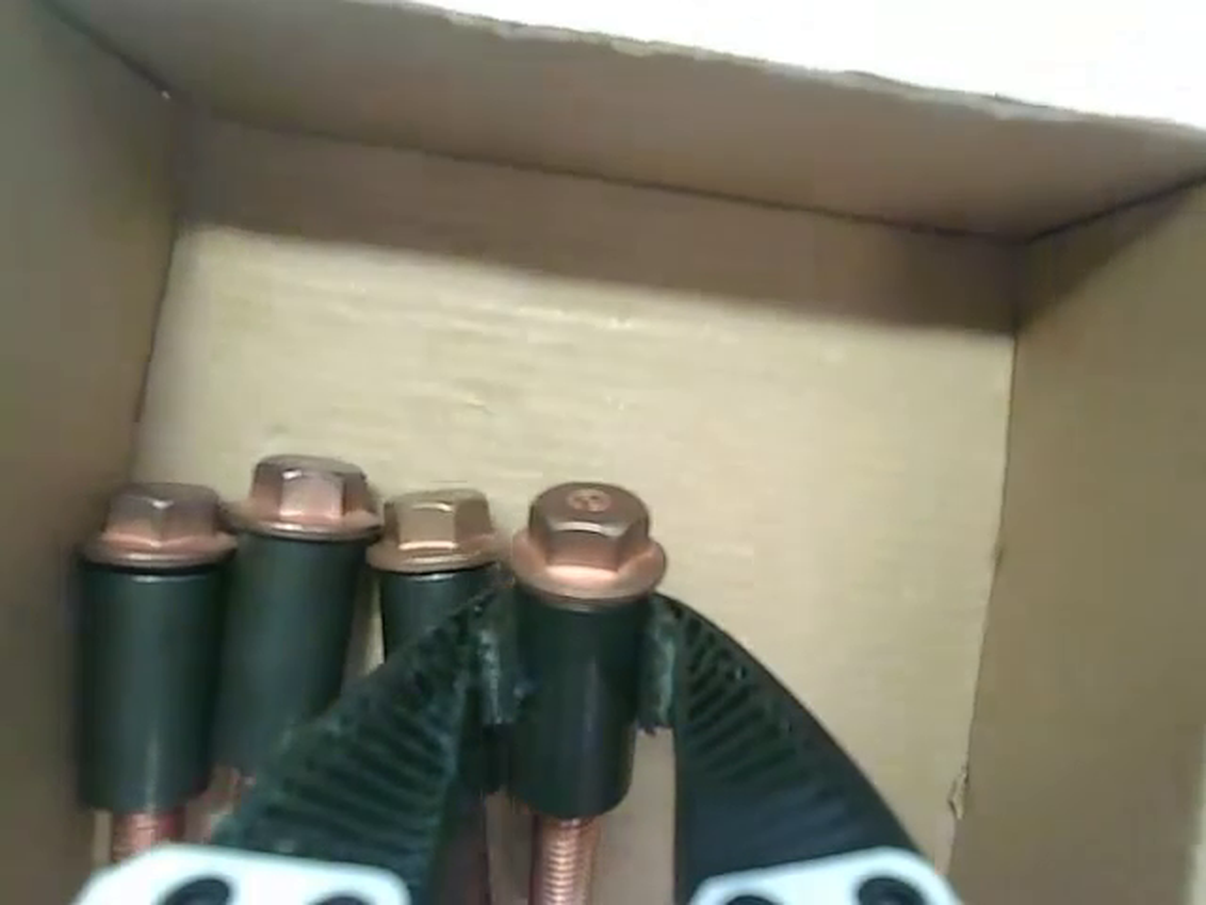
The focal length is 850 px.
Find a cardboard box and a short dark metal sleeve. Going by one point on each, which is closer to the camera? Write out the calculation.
Cardboard box: pixel (831, 312), depth: about 14.8 cm
Short dark metal sleeve: pixel (147, 626), depth: about 12.0 cm
Compare the depths: 12.0 < 14.8
Closer: short dark metal sleeve
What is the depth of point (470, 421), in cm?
14.3
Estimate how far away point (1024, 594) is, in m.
0.14
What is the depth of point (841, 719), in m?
0.15
